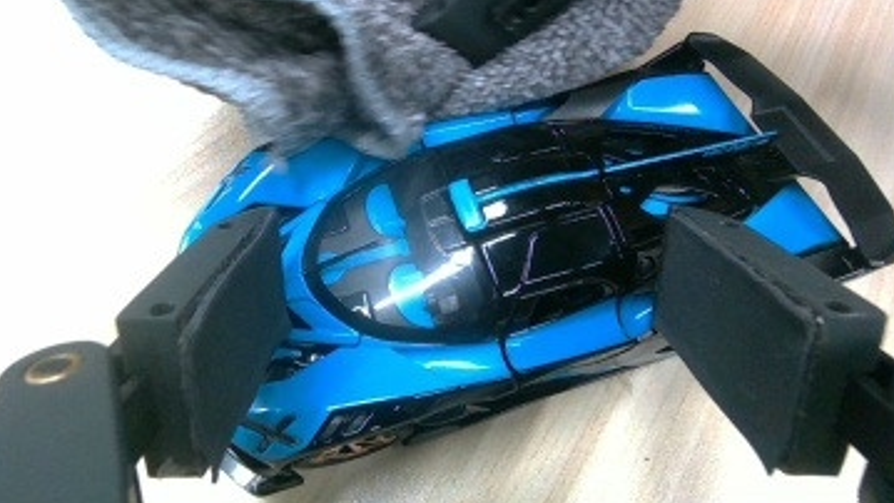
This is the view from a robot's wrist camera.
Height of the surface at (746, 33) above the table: 0 inches
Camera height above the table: 5 inches
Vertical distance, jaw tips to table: 1 inch
